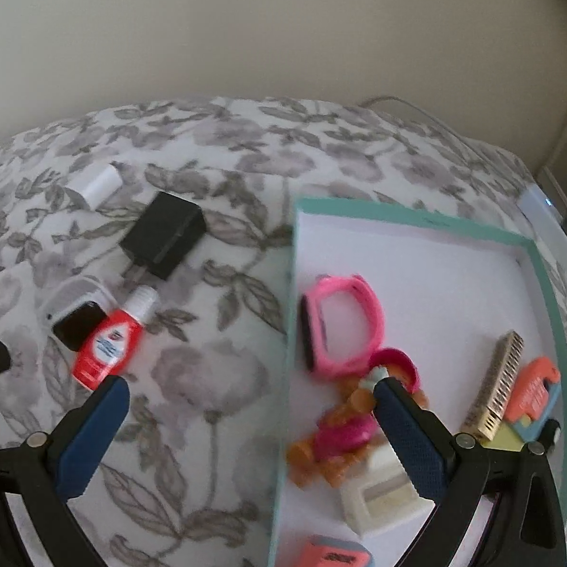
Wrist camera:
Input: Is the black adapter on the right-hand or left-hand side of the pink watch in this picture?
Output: left
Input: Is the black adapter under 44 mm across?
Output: no
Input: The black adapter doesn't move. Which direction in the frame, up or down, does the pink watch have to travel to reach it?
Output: up
